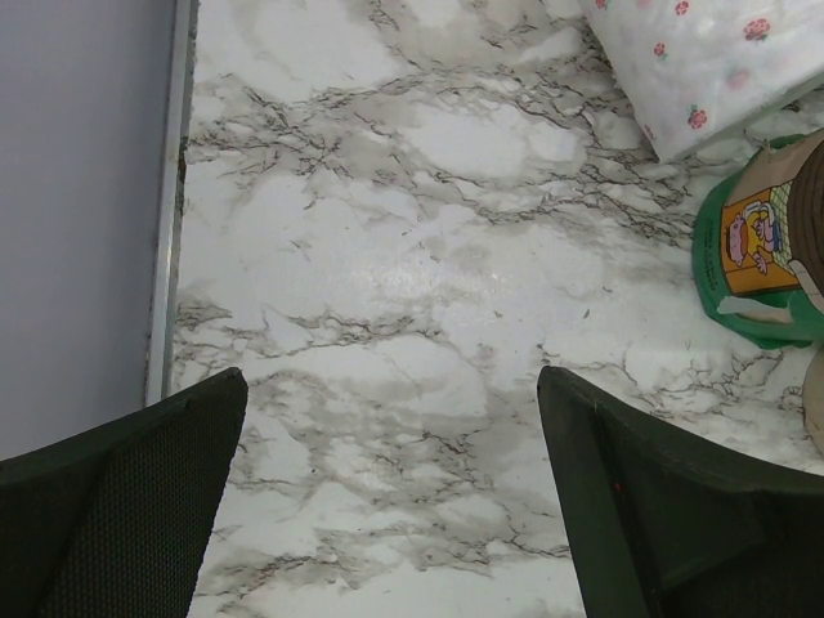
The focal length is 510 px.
The green snack bag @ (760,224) is on the left or the right of the end effector?
Right.
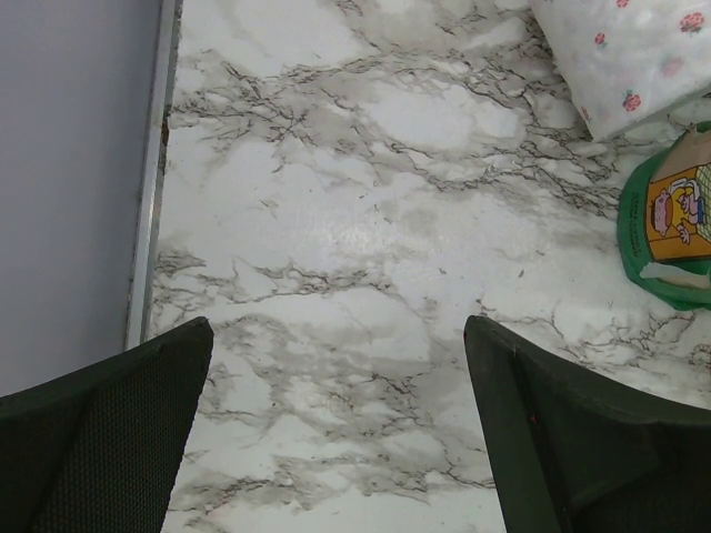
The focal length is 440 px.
The green snack bag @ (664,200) is on the left or the right of the end effector?
Right.
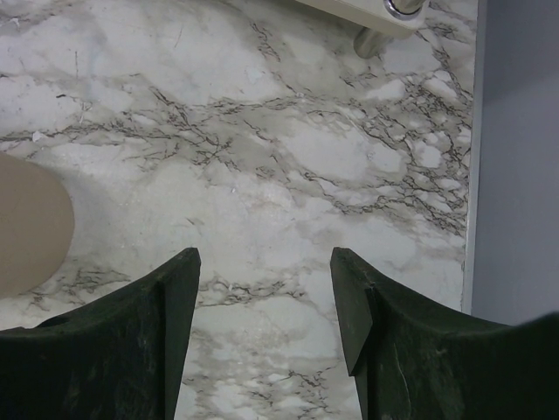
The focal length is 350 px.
The tan-brown paper towel roll is on the left or the right of the end effector?
Left.
